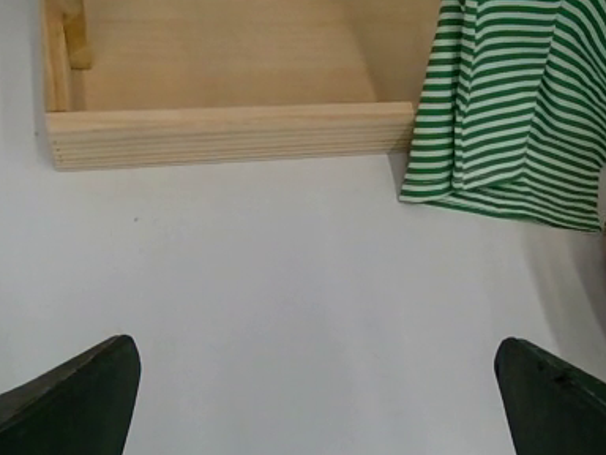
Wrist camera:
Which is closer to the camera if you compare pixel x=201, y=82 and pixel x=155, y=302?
pixel x=155, y=302
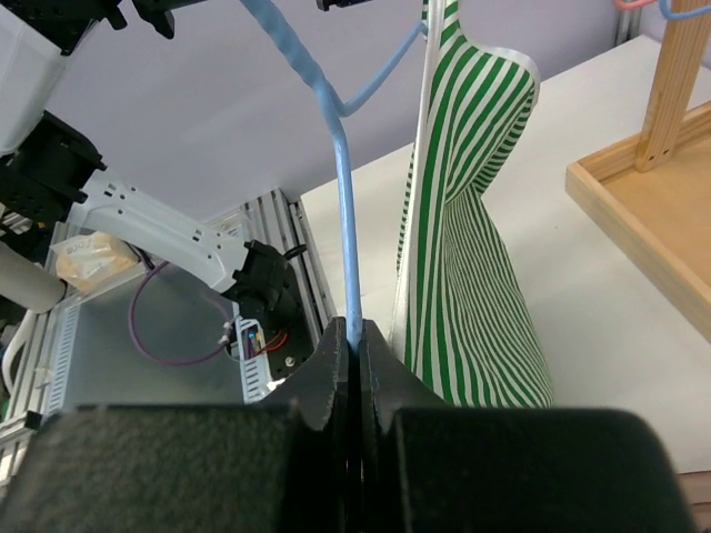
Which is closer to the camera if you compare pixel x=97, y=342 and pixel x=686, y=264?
pixel x=686, y=264
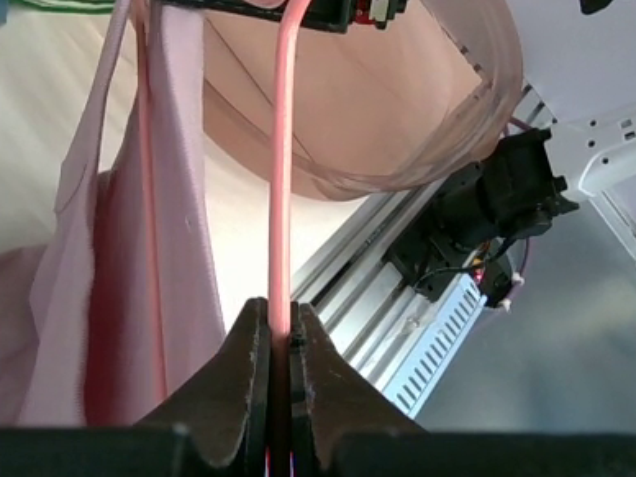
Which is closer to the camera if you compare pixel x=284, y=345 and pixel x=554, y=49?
pixel x=284, y=345
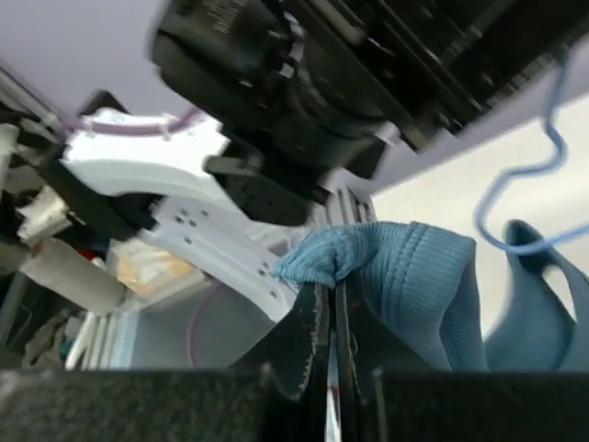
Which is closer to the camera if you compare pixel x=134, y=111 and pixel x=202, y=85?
pixel x=202, y=85
